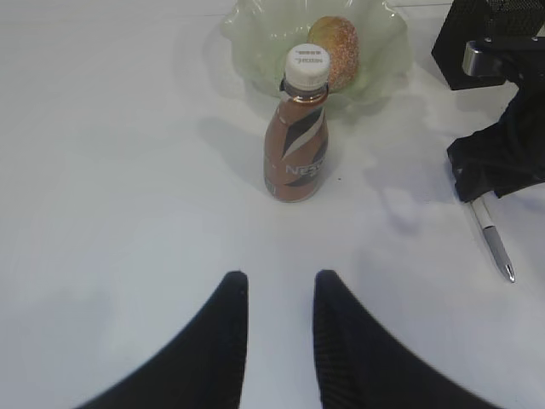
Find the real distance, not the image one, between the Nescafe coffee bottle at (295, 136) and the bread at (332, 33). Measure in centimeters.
approx. 19.2 centimetres
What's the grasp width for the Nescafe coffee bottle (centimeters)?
approx. 4.5 centimetres
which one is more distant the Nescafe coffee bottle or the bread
the bread
